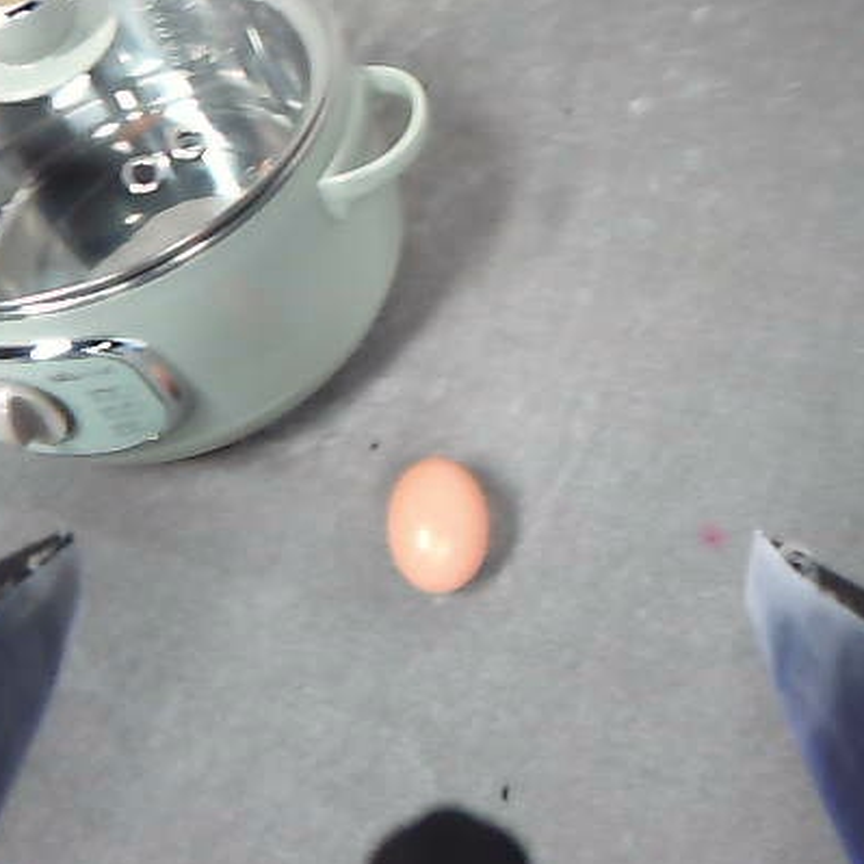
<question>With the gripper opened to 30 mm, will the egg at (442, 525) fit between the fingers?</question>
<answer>No.</answer>
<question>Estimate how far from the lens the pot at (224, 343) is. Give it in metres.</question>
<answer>0.404 m from the camera.</answer>
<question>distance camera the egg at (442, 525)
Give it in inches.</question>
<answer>Depth: 15.7 in.</answer>
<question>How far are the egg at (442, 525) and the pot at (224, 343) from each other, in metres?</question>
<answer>Somewhere around 0.117 m.</answer>
